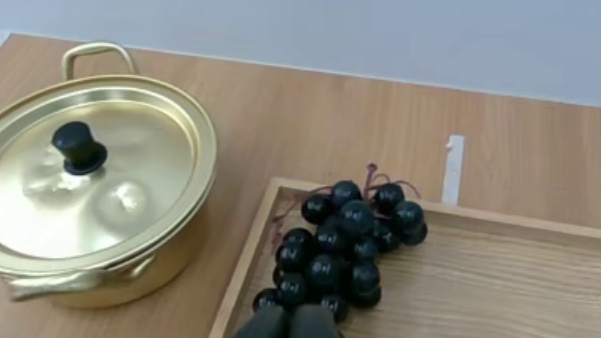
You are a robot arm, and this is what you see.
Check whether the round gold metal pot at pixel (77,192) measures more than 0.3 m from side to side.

No.

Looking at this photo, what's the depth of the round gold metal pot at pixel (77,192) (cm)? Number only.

38

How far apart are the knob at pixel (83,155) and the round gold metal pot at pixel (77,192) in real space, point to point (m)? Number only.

0.02

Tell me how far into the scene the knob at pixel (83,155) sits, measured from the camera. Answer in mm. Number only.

382

